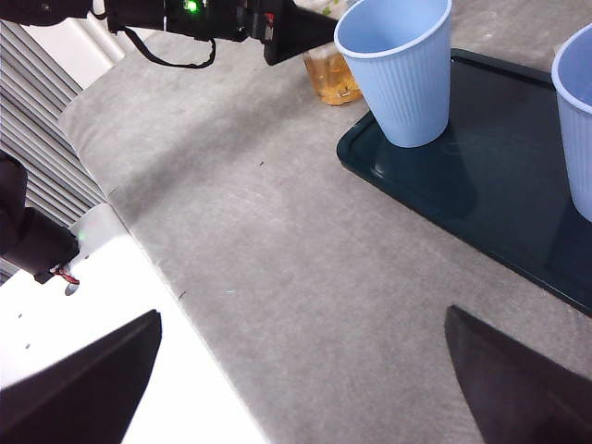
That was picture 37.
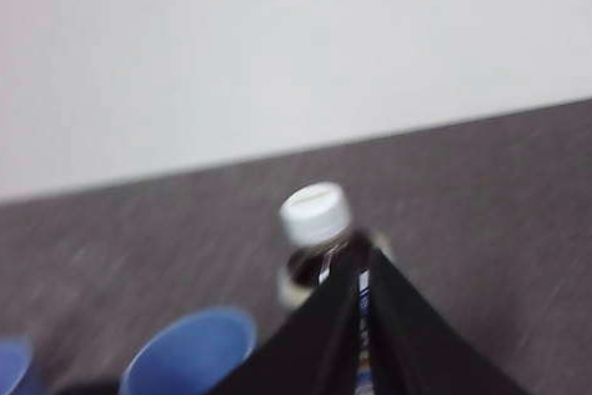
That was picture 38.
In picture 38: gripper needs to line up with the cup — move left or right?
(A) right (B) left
B

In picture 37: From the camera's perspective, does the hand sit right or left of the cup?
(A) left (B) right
A

